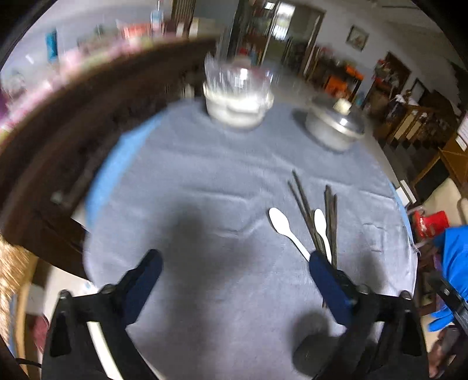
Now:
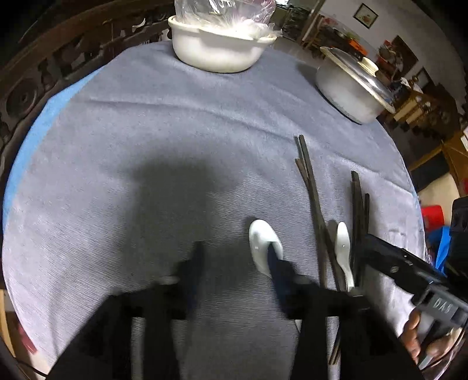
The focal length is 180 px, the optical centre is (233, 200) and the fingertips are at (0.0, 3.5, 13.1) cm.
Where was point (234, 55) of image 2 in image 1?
[248, 119]
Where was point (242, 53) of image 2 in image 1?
[253, 116]
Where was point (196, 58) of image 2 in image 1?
[225, 122]
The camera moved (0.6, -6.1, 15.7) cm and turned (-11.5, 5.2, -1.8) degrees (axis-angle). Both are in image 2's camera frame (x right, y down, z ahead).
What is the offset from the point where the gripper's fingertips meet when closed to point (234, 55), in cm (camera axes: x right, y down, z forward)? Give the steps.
Same point in image 1: (248, 119)
Lens distortion: too large to triangulate
Depth by eye ≈ 20.0 cm
Right of the camera ≈ 0.1 cm
Down from the camera ≈ -21.4 cm
From the fingertips = (right, down, depth) - fingertips = (0.1, -21.4, 20.0) - (0.0, 3.5, 13.1) = (0.1, -24.9, 6.9) cm
Between the fingers? no
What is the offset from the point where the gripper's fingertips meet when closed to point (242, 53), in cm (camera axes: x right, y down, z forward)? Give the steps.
Same point in image 1: (253, 116)
Lens distortion: too large to triangulate
Depth by eye ≈ 20.0 cm
Right of the camera ≈ 1.2 cm
Down from the camera ≈ -21.8 cm
From the fingertips = (right, down, depth) - fingertips = (1.2, -21.8, 20.0) - (0.0, 3.5, 13.1) = (1.2, -25.3, 6.9) cm
Between the fingers? no
